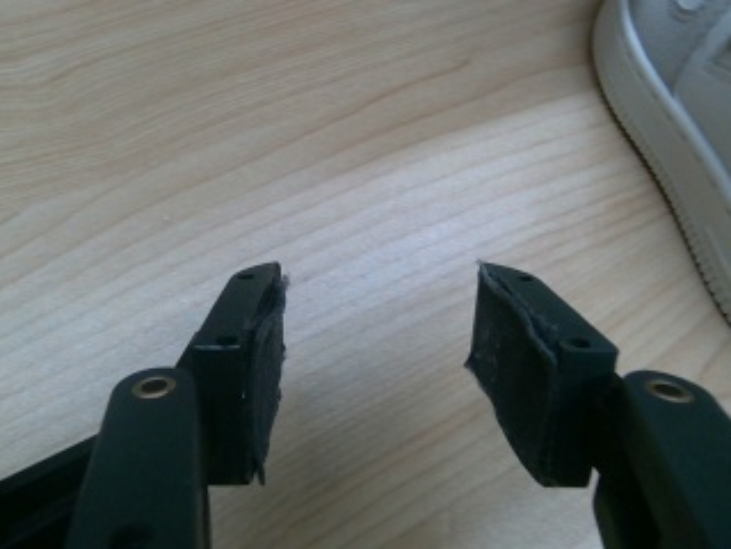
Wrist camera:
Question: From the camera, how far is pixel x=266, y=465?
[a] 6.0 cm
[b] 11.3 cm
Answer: [b] 11.3 cm

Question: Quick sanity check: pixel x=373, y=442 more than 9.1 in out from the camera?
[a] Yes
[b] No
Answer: [b] No

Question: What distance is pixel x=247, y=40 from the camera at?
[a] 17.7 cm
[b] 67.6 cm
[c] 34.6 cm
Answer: [a] 17.7 cm

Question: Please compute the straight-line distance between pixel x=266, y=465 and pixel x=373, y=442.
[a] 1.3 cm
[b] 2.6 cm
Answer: [b] 2.6 cm

